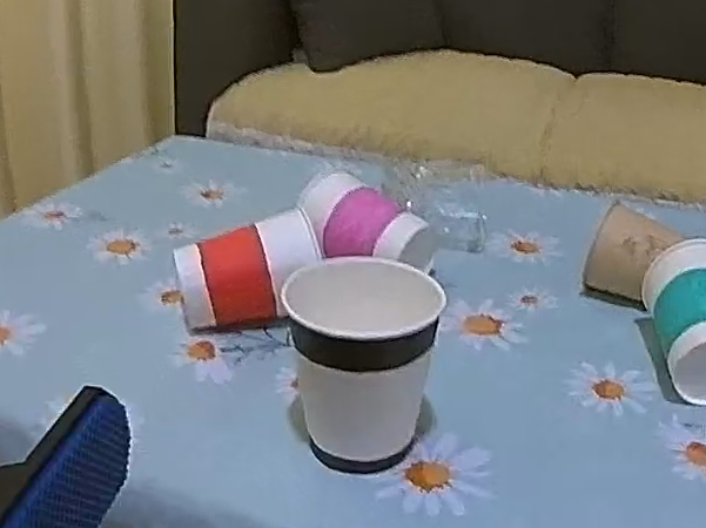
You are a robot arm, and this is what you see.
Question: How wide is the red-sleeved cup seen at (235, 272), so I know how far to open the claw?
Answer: 2.5 in

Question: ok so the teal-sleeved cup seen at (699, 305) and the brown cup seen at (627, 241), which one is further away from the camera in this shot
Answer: the brown cup

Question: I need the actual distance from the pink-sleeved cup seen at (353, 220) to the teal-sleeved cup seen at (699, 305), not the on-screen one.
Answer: 9.7 in

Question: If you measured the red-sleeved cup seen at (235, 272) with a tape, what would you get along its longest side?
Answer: 3.6 in

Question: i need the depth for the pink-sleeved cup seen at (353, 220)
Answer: 20.3 in

